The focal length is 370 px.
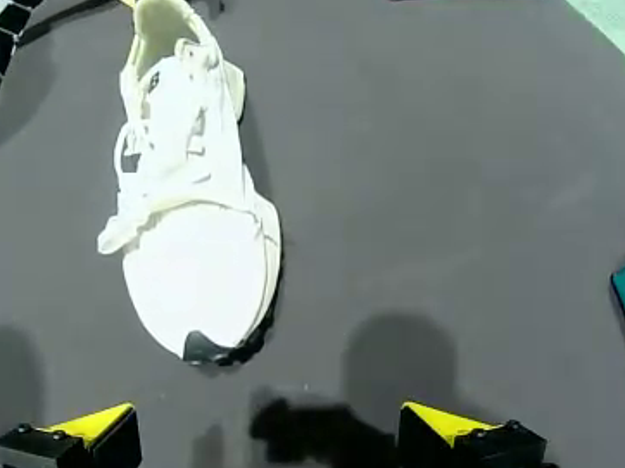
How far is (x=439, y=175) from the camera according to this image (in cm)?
27.7

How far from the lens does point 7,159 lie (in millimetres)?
343

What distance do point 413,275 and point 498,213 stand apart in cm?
9.0

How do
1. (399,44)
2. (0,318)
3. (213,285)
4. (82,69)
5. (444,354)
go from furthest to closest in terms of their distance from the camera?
(82,69) > (399,44) > (0,318) > (444,354) > (213,285)

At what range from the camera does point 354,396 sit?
0.691 feet

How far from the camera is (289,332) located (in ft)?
0.759

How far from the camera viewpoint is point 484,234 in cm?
25.3

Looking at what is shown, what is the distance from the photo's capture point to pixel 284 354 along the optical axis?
0.225 meters

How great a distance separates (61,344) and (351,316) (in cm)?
23.0

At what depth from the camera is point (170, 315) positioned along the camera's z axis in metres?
0.198

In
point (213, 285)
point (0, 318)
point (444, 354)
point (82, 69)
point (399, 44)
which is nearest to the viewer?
point (213, 285)

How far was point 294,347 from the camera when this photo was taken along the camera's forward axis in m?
0.227

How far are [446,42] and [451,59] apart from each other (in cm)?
3.4

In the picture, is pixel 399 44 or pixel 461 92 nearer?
pixel 461 92

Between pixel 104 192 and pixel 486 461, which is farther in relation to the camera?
pixel 104 192

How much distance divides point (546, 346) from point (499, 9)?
44.6 cm

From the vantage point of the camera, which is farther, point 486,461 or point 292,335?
point 292,335

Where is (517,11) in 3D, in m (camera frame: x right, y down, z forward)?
(0.304, -0.330, 0.398)

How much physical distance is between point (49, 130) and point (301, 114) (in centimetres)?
31.1

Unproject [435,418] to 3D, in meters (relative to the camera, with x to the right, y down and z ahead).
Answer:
(0.038, 0.053, 0.094)

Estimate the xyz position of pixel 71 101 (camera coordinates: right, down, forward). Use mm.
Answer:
(-296, -181, 370)

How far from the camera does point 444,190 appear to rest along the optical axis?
27.1 cm

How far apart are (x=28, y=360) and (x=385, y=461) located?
29.5 cm
